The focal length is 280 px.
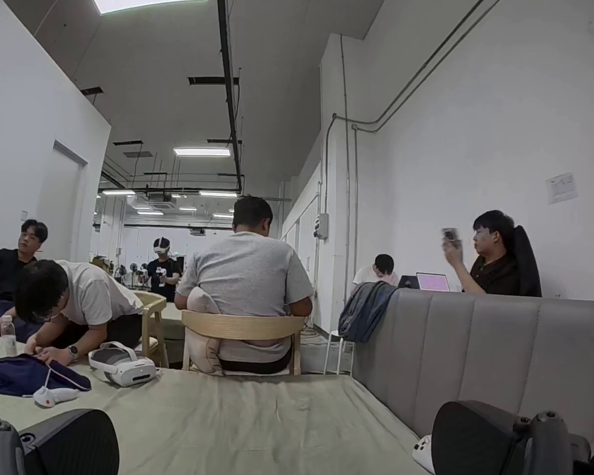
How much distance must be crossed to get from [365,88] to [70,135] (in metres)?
4.469

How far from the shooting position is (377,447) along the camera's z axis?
510 millimetres

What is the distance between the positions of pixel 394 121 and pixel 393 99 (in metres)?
0.358

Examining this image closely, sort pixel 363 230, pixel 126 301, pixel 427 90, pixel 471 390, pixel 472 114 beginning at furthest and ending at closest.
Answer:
pixel 363 230
pixel 427 90
pixel 472 114
pixel 126 301
pixel 471 390

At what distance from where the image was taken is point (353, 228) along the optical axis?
3.970m

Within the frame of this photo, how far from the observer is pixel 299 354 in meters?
1.216

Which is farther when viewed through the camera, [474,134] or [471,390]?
[474,134]

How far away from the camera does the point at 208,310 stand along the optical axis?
102.6cm

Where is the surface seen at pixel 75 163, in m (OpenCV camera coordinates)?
(-2.920, -1.098, 2.895)

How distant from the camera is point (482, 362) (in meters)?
0.430

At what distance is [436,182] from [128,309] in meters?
2.848

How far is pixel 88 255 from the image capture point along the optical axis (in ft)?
10.839

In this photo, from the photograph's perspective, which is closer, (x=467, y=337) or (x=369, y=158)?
(x=467, y=337)

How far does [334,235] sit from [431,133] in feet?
6.331

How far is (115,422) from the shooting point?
47.5 centimetres

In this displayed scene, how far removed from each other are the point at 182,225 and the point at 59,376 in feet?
20.343

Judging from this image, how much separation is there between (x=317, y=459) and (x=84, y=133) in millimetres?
4263

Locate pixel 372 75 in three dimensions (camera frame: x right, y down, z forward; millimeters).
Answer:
(1325, -2800, 4223)

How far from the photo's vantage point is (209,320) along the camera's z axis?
3.272 ft

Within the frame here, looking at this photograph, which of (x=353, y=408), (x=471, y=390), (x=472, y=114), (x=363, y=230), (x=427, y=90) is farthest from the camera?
(x=363, y=230)

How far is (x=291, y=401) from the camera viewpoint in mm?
777

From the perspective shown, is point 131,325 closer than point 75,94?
Yes

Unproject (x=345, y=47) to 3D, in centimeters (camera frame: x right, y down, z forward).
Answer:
(95.6, -354.7, 442.3)
